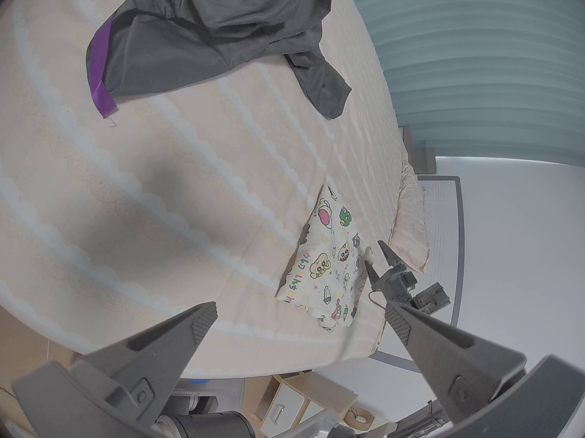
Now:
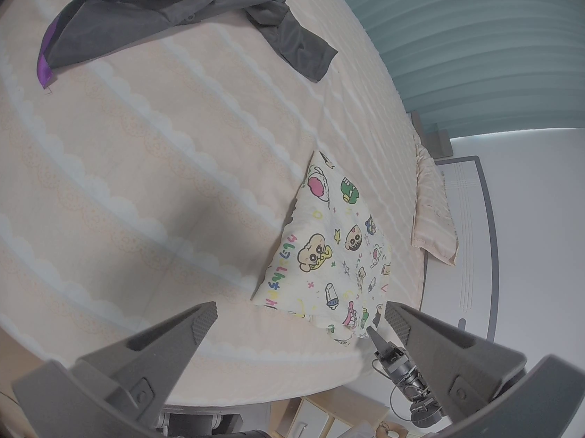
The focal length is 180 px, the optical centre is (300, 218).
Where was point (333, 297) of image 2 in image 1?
[328, 296]
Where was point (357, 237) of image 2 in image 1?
[346, 251]
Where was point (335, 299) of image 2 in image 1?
[329, 297]
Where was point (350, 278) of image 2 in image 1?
[339, 282]
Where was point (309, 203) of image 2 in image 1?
[319, 230]
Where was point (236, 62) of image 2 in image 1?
[275, 108]
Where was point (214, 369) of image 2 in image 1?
[247, 347]
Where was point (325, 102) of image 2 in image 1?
[335, 138]
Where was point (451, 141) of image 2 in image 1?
[436, 159]
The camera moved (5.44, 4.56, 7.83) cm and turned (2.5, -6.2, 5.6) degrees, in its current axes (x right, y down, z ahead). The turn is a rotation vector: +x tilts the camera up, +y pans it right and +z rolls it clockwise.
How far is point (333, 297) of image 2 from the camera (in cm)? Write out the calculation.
Match in image 1: (328, 296)
Lens distortion: small
Corrected for the turn = (328, 296) rotated by (-2.5, 6.2, -5.6) degrees = (357, 303)
Shift in x = 357 - 333 = 24 px
Pixels from centre = 357 - 300 = 57 px
Depth = (focal length * move right - pixels from centre * move ahead) / shift = (180 * 5.44 - 57 * 7.83) / 24 = (979.2 - 446.31) / 24 = 532.89 / 24 = 22.2 cm
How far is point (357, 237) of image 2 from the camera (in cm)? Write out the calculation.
Match in image 1: (346, 251)
Lens distortion: small
Corrected for the turn = (346, 251) rotated by (-2.5, 6.2, -5.6) degrees = (371, 255)
Shift in y = 255 - 237 = 18 px
Pixels from centre = 255 - 218 = 37 px
Depth = (focal length * move down - pixels from centre * move ahead) / shift = (180 * 4.56 - 37 * 7.83) / 18 = (820.8 - 289.71) / 18 = 531.09 / 18 = 29.5 cm
